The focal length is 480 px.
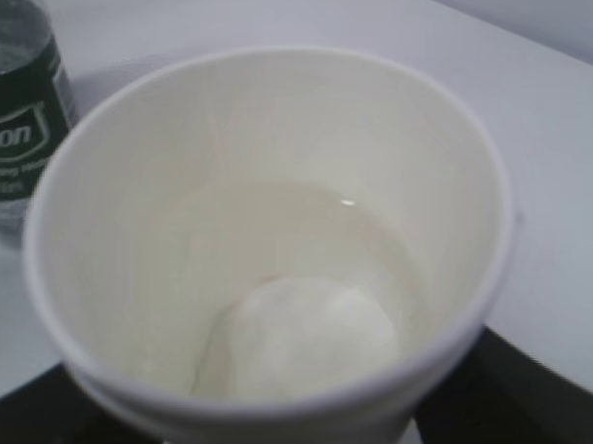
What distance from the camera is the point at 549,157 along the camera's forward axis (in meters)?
0.28

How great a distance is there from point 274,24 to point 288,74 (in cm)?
32.8

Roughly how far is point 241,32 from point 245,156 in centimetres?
30.7

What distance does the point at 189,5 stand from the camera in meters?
0.43

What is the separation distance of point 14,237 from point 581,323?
10.04 inches

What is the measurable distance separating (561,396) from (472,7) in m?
0.44

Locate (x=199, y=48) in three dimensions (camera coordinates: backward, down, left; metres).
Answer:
(-0.370, -0.135, 0.075)

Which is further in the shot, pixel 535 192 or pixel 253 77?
pixel 535 192

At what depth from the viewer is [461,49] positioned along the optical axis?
385mm

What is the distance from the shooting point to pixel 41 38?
16.6 cm

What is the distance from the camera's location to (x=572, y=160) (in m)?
0.28

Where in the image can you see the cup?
[275,233]

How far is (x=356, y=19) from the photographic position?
0.42m

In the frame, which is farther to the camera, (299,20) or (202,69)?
(299,20)

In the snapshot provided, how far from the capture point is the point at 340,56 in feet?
0.34

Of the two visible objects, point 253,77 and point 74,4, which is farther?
point 74,4

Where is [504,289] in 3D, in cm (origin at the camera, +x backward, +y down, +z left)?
(-21.5, 3.0, -9.2)

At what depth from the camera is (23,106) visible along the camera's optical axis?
0.566 ft

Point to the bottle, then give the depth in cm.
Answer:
(16,116), 17.3 cm
